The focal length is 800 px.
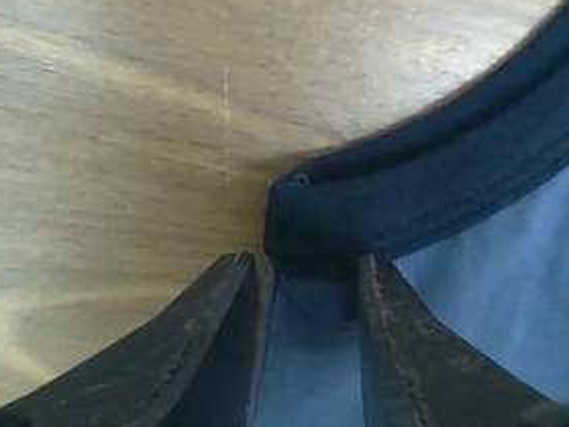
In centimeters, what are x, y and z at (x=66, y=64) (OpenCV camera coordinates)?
(-4.0, -2.8, 14.9)

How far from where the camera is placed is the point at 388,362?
0.301 feet

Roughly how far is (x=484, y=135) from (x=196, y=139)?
0.189 ft

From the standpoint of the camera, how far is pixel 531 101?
160mm

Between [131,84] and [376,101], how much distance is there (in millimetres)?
48

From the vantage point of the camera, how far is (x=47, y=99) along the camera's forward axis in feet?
0.493

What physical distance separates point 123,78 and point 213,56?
1.7 cm

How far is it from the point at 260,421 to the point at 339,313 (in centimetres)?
2.9

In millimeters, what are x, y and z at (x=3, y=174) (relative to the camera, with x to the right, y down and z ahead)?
(-53, -7, 153)

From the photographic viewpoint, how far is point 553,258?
17.2 cm

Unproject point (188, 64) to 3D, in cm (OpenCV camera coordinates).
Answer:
(-1.8, -2.8, 15.2)

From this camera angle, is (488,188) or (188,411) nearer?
(188,411)

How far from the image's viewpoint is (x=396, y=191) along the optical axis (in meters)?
0.160

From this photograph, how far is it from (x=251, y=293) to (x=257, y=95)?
38mm

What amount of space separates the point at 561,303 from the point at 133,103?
0.334 feet

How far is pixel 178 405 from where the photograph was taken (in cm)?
8.2

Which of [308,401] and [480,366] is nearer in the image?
[480,366]

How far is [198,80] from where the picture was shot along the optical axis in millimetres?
153

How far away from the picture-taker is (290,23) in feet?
0.498

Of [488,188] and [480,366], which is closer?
[480,366]

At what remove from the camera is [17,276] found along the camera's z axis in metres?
0.159
